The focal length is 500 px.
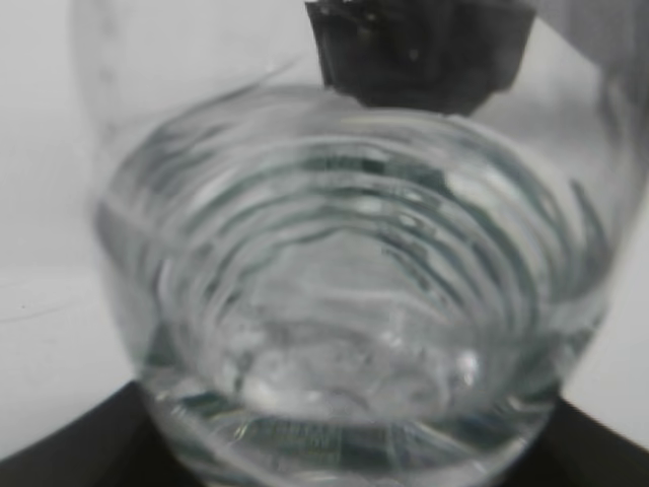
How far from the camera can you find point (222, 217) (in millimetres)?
240

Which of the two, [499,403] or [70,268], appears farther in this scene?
[70,268]

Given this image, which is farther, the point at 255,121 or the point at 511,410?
the point at 255,121

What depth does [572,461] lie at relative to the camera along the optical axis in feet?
0.22

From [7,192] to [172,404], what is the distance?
195 millimetres

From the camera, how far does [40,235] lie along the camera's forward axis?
0.22 meters

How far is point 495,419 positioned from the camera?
0.09 m

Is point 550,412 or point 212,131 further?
point 212,131

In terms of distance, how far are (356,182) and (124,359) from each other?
0.15 m

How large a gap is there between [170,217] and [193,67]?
11.8 cm

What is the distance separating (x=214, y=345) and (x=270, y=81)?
9.51 inches

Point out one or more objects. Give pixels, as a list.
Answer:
- clear ribbed bottle (354, 294)

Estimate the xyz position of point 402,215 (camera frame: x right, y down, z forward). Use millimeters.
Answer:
(39, -6, 248)

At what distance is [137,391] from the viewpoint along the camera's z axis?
8.6cm

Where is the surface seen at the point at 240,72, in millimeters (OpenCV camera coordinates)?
(-53, -97, 316)

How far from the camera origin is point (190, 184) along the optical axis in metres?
0.26

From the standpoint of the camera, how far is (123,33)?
303 millimetres

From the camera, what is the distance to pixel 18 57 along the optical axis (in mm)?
285
